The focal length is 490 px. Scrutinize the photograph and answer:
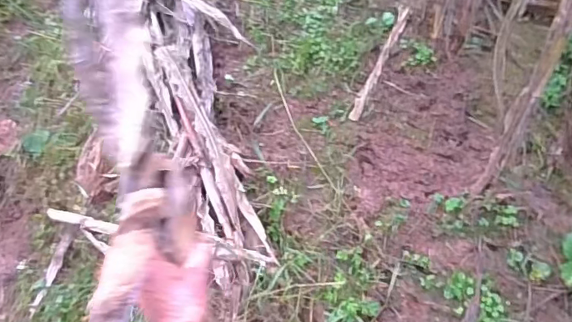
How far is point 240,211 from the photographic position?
1.253 meters

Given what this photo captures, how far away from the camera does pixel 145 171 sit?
494 mm

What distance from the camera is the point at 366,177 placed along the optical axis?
1340 mm

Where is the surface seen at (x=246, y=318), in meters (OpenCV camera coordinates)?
(-0.084, 0.333, 1.049)

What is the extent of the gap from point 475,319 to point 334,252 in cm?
34.2

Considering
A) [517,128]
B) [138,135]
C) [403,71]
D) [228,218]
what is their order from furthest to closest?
[403,71] > [228,218] > [517,128] > [138,135]

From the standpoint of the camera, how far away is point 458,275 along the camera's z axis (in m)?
1.141

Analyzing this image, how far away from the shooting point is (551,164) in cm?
124.1

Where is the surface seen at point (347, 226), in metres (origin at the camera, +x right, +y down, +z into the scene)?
(0.151, 0.161, 1.220)

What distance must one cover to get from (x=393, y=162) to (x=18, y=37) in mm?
1683

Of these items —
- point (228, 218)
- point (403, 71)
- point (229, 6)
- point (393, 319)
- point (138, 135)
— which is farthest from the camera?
point (229, 6)

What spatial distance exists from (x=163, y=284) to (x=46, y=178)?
129.5 centimetres

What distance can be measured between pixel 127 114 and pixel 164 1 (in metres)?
1.333

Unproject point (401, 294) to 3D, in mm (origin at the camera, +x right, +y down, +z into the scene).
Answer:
(264, 306, 1134)

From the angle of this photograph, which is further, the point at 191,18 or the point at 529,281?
the point at 191,18

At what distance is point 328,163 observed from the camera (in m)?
1.321

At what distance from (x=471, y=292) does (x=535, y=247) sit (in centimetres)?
18.4

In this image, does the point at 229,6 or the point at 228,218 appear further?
the point at 229,6

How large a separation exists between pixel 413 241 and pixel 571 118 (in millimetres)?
469

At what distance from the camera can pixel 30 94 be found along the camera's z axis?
6.401 feet

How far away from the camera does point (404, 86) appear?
1.420 m

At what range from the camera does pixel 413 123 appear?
1359mm

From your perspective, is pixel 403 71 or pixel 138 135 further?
pixel 403 71
